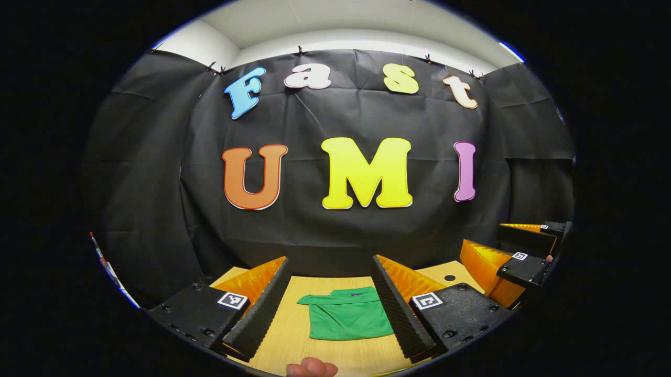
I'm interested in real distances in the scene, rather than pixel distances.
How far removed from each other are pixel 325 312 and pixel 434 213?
0.566 m

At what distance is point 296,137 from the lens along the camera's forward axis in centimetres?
61.1

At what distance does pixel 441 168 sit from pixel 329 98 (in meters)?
0.566

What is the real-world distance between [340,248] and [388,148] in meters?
0.461

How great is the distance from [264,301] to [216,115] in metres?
0.930

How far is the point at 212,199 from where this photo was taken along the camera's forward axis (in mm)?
596

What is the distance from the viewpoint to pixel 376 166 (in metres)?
0.581

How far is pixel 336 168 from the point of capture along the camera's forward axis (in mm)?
588

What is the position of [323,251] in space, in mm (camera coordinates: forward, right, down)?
(596, -41, 259)

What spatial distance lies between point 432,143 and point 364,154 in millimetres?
311

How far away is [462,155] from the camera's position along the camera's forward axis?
1.826 ft

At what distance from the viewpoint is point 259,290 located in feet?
0.270

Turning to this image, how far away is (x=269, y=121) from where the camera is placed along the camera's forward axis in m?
0.622

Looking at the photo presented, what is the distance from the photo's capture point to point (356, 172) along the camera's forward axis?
0.584 meters

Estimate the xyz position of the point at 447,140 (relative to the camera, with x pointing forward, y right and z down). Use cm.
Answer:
(57.0, 48.5, -24.9)

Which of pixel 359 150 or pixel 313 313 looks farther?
pixel 359 150

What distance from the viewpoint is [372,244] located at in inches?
23.23

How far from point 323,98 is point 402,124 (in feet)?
1.153

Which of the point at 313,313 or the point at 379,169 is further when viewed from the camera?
the point at 379,169

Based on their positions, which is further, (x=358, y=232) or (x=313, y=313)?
(x=358, y=232)

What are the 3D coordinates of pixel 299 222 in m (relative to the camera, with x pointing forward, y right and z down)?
(0.596, -0.131, 0.131)
